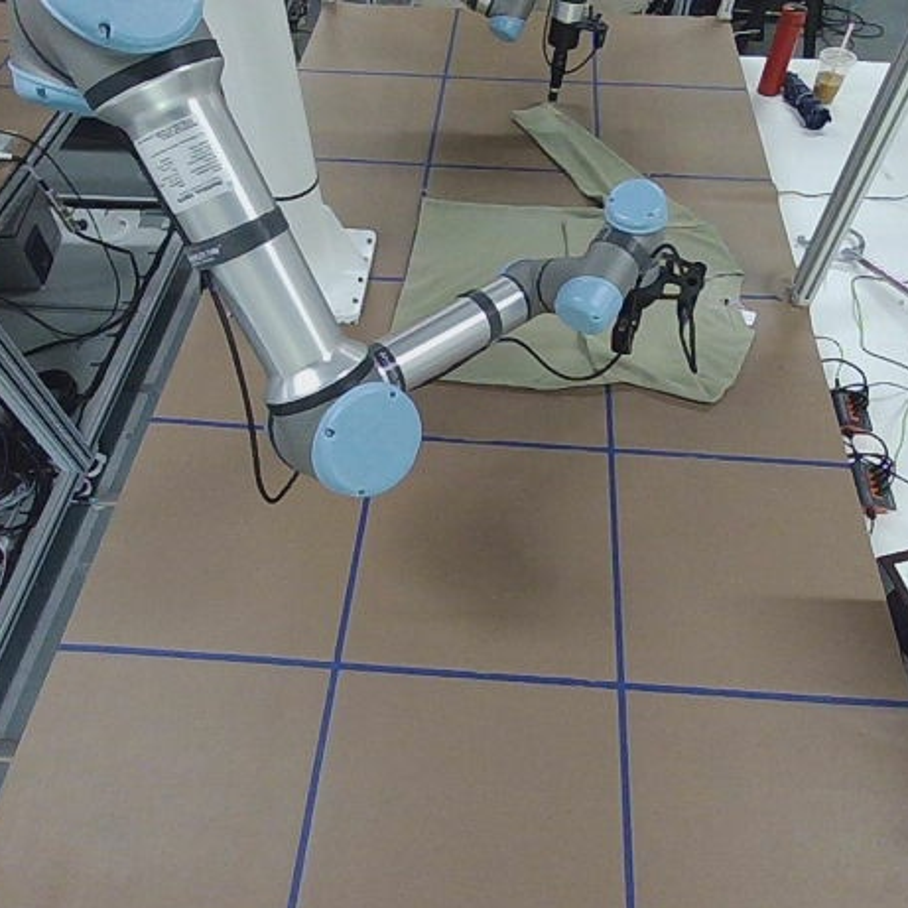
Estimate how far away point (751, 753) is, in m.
0.95
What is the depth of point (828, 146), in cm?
195.3
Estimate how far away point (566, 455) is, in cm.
122.5
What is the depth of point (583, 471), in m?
1.21
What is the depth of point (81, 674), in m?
1.01
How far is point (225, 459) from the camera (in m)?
1.22
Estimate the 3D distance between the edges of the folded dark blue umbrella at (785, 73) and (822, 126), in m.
0.24
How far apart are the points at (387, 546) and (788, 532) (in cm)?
63.0
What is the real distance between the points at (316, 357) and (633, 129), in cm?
143.1
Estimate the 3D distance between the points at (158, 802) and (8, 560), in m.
1.25
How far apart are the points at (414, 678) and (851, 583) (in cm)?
66.4
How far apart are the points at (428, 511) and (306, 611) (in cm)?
24.3
